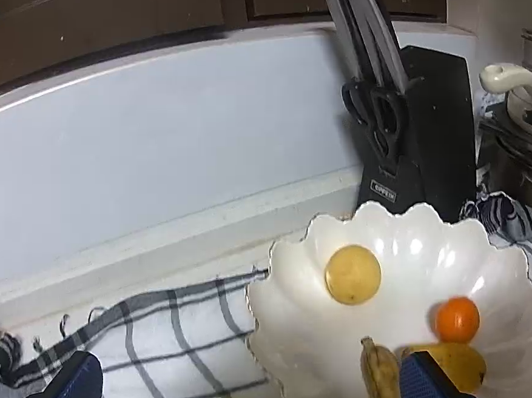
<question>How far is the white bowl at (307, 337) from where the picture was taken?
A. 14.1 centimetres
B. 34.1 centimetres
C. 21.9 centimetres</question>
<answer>B.</answer>
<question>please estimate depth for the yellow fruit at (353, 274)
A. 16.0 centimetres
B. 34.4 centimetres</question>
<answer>B.</answer>
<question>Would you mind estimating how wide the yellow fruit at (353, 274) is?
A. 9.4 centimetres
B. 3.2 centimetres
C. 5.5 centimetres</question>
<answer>C.</answer>
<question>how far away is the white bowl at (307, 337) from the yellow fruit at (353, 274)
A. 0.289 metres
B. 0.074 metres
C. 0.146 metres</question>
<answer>B.</answer>
